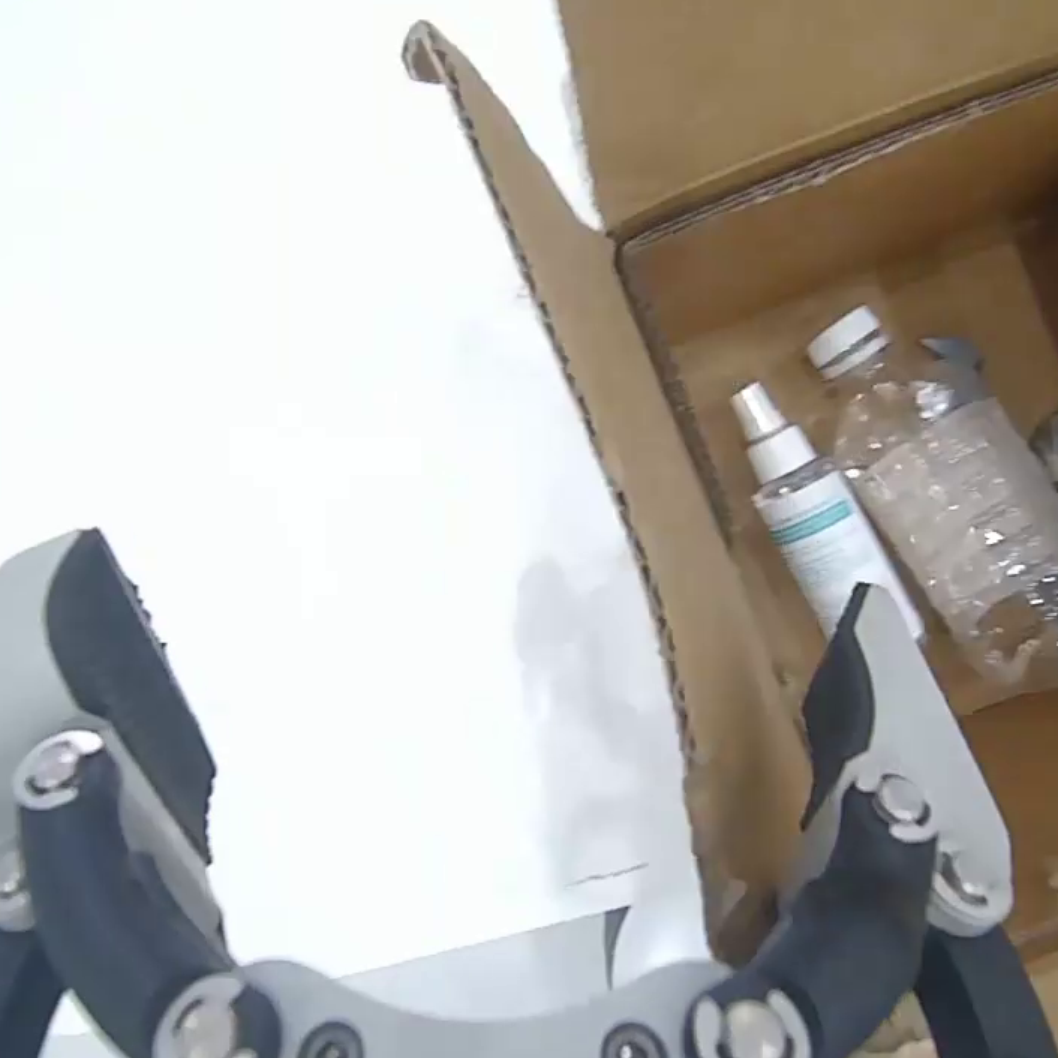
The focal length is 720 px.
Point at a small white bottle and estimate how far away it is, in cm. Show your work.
Location: (806, 505)
Opposite edges: (777, 545), (854, 502)
Span in the image = sqrt((854 - 777)**2 + (545 - 502)**2) = 88 px
Real span ~ 3.8 cm
Distance = focal length * real span / span in the image = 720 * 3.8 / 88 = 31.1 cm
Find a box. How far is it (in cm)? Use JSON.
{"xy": [866, 11], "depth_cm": 16.2}
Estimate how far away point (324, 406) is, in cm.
36.3
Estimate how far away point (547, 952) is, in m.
0.338
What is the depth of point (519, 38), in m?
0.362
